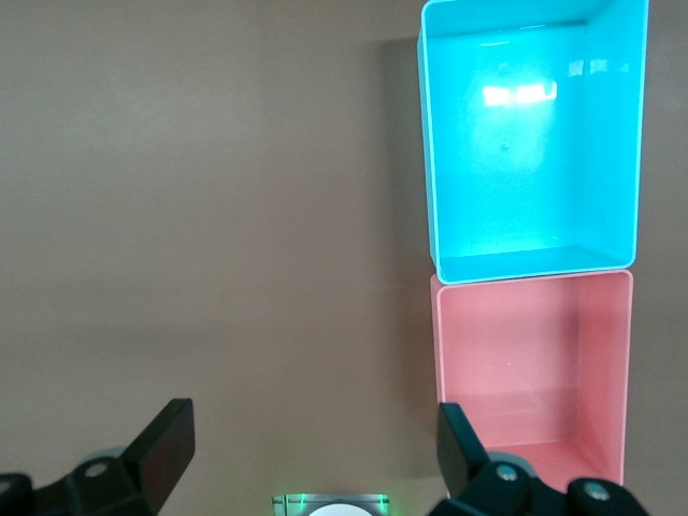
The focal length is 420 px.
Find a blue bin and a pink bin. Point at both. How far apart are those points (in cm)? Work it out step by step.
Blue bin: pixel (531, 83), depth ≈ 54.9 cm
Pink bin: pixel (531, 352), depth ≈ 62.8 cm
Difference in the image plane ≈ 37.7 cm
Depth difference = 62.8 − 54.9 = 7.9 cm
Total distance = √(difference in the image plane² + depth difference²) = √(37.7² + 7.9²) = 38.5 cm
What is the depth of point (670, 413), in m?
0.644
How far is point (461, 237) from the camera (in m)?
0.595
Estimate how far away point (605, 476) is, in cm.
59.4
